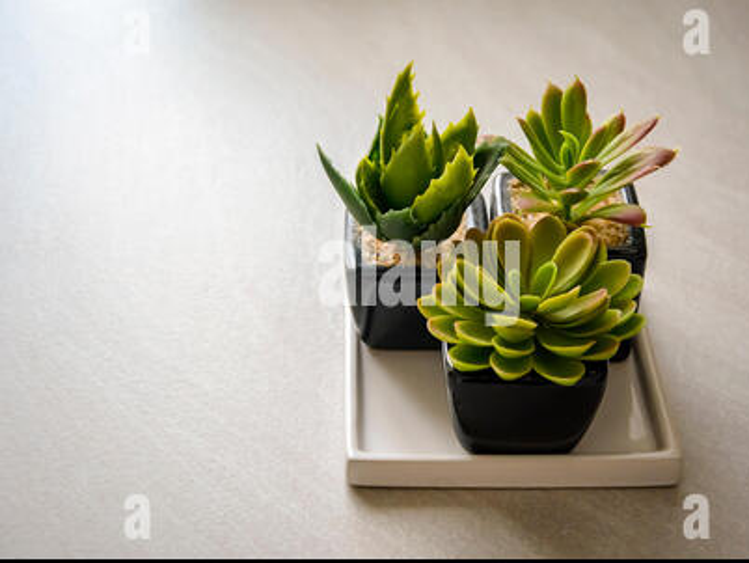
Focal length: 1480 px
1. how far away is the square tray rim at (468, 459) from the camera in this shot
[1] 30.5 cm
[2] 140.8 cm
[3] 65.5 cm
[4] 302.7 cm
[3] 65.5 cm
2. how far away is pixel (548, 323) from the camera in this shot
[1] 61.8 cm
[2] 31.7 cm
[1] 61.8 cm
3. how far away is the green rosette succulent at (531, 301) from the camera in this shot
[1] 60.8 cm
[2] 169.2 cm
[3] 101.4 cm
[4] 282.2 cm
[1] 60.8 cm
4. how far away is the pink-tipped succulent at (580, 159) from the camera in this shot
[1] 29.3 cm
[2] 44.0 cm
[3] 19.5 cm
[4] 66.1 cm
[4] 66.1 cm
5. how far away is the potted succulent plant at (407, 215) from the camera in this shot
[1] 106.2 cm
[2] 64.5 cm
[2] 64.5 cm
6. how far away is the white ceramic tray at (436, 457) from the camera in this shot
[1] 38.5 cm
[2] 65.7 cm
[2] 65.7 cm
